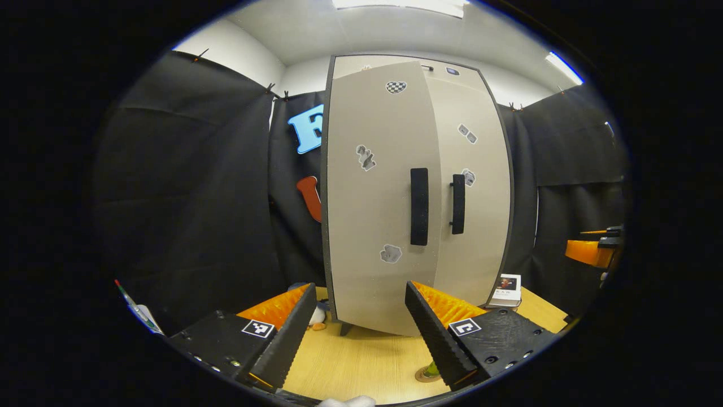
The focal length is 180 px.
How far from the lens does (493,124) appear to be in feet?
1.070

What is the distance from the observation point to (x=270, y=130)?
922mm

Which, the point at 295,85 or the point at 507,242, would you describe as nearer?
the point at 507,242

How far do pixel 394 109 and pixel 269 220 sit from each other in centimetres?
90.0

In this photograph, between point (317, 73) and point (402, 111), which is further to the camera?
point (317, 73)

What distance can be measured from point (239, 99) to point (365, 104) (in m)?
0.737

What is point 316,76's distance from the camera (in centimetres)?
133.1

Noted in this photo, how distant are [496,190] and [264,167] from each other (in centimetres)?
103.7

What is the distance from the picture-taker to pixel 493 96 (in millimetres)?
337

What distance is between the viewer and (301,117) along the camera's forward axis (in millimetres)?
946

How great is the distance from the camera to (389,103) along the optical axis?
12.50 inches

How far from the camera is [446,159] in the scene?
1.037 feet

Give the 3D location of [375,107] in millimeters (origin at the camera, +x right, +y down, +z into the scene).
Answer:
(21, -236, 331)

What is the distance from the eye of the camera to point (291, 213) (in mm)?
1009

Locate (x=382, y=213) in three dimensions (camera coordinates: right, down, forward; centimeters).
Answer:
(3.2, 1.5, 34.8)

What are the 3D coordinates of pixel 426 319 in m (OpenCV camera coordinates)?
(0.038, 0.079, 0.089)

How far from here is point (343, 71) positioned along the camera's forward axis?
367mm

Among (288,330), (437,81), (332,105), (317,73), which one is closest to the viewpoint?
(288,330)

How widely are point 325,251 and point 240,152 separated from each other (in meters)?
0.717

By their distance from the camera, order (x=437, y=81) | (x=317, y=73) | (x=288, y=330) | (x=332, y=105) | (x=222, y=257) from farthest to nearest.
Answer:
1. (x=317, y=73)
2. (x=222, y=257)
3. (x=332, y=105)
4. (x=437, y=81)
5. (x=288, y=330)

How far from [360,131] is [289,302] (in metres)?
0.356

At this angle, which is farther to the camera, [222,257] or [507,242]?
[222,257]

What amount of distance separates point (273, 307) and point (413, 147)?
33.2cm
